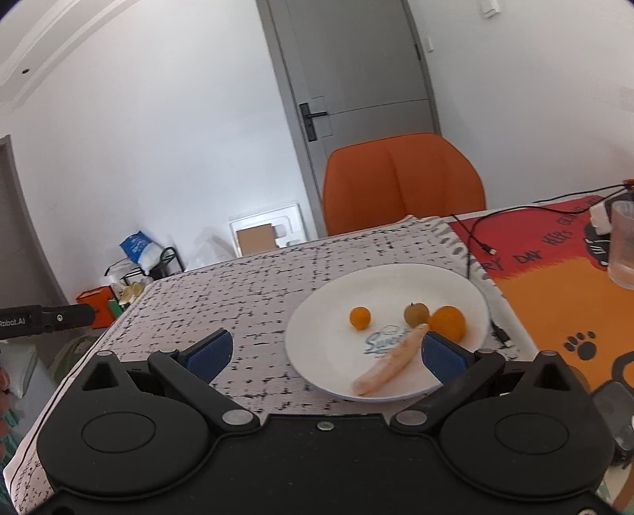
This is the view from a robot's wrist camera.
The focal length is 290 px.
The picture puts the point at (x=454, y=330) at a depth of 0.24 metres.
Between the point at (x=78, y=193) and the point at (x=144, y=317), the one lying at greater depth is the point at (x=78, y=193).
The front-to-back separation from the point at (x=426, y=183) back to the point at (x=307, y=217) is 1.03 metres.
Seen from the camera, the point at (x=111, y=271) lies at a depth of 1.76 metres.
